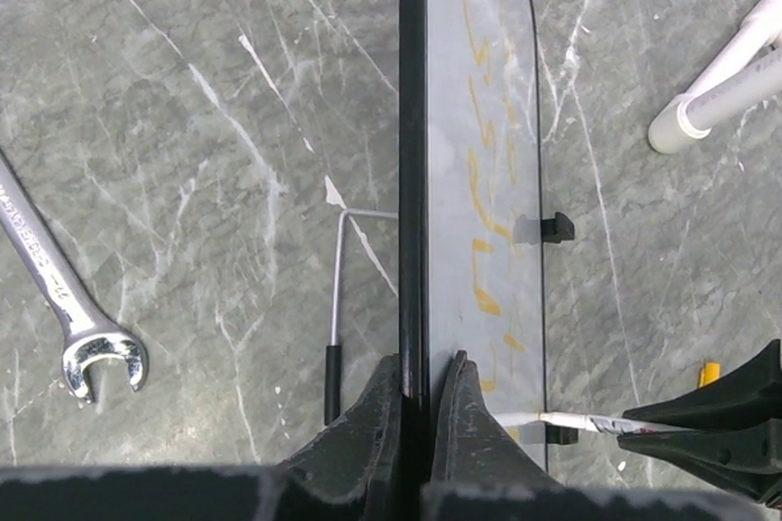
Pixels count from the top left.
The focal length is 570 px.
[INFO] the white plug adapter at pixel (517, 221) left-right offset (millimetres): White plug adapter not found
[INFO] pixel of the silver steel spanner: (26, 236)
